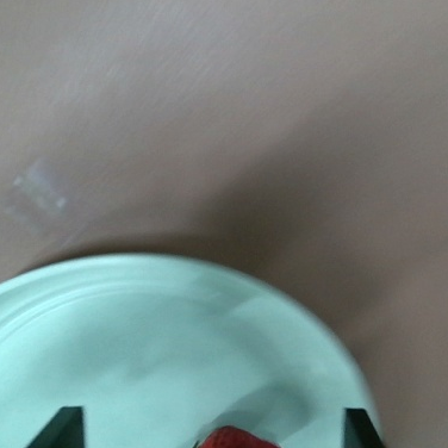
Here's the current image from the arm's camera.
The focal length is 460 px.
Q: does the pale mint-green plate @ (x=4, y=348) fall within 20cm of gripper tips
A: Yes.
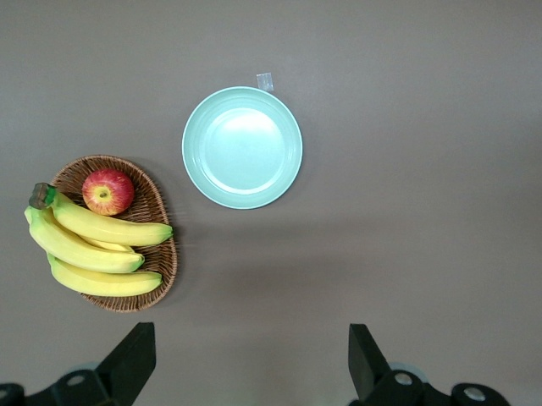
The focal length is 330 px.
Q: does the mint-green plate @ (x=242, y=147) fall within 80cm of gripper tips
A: Yes.
